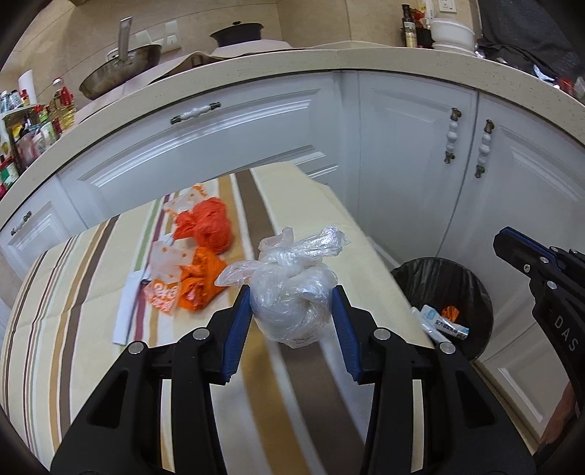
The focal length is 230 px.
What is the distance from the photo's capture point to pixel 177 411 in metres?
0.040

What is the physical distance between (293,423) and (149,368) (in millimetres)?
104

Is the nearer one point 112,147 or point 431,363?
point 431,363

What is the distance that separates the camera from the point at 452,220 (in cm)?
43.8

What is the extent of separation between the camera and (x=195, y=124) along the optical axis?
441mm

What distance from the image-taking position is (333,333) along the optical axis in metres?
0.156

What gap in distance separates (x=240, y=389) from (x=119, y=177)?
1.739 feet

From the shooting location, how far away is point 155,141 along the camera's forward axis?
0.412 metres

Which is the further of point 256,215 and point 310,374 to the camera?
point 256,215

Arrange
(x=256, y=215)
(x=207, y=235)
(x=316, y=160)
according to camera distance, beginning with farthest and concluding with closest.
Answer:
1. (x=316, y=160)
2. (x=256, y=215)
3. (x=207, y=235)

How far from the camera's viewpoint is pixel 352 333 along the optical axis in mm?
78

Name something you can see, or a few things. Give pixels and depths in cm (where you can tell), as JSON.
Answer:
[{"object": "striped tablecloth", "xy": [73, 329]}, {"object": "knotted clear plastic bag", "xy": [289, 292]}, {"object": "cluttered counter", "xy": [256, 69], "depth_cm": 41.0}]

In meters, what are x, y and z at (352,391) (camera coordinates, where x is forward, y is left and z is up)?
(0.121, -0.039, -0.104)

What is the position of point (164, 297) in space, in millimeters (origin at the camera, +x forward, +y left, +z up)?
(189, 126, -59)

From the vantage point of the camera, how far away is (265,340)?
0.159 metres

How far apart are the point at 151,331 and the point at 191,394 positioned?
0.167 metres

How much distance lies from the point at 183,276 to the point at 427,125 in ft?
1.704

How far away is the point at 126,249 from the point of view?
0.270 metres
